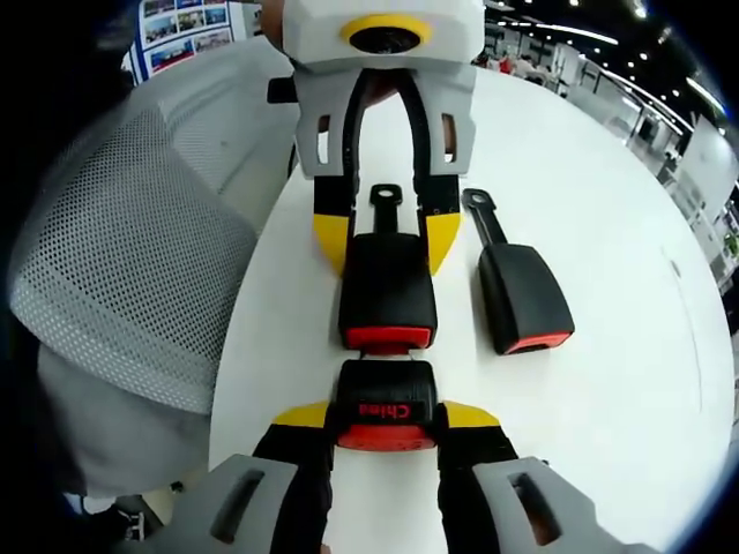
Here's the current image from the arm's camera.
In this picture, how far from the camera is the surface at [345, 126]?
approximately 11.2 centimeters
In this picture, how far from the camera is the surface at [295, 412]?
approximately 8.7 centimeters
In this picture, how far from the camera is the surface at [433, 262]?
approximately 15.8 centimeters
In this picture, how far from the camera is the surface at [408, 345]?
approximately 13.7 centimeters
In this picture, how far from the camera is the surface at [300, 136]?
approximately 11.1 centimeters
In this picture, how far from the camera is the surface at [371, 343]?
approximately 13.6 centimeters
